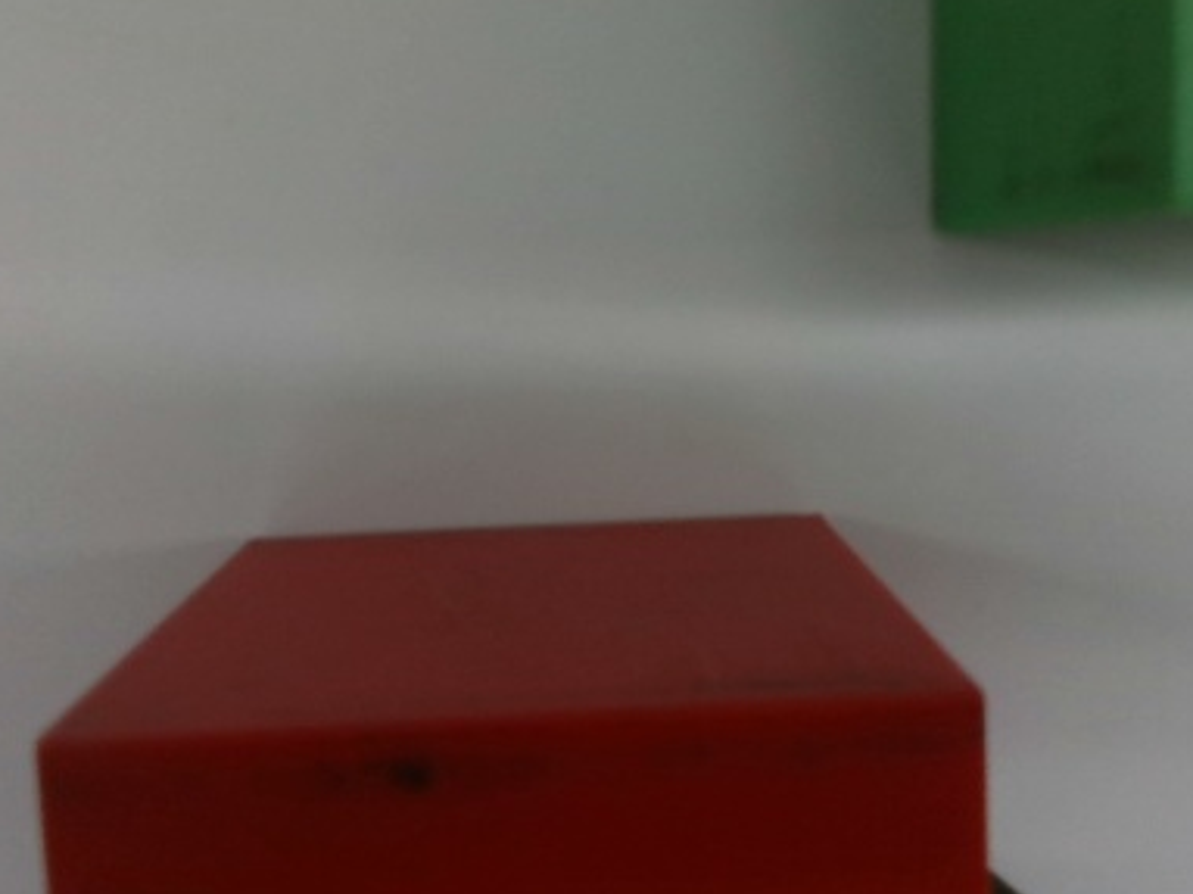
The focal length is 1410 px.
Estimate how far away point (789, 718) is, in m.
0.083
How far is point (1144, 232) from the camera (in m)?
0.131
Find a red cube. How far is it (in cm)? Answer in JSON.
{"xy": [521, 730], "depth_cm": 8.2}
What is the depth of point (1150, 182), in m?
0.089
